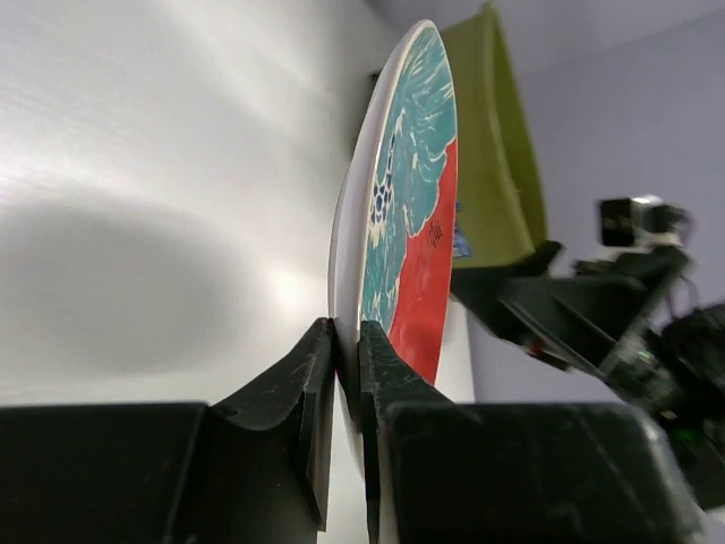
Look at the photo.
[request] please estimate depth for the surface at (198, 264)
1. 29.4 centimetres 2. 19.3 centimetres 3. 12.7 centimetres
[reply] 1. 29.4 centimetres
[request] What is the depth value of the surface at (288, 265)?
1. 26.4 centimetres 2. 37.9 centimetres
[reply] 2. 37.9 centimetres
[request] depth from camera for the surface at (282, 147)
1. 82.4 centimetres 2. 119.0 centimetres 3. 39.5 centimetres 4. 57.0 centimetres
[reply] 3. 39.5 centimetres
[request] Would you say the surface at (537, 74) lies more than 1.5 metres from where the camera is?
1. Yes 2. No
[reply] 2. No
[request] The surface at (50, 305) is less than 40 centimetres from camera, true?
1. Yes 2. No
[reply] 1. Yes
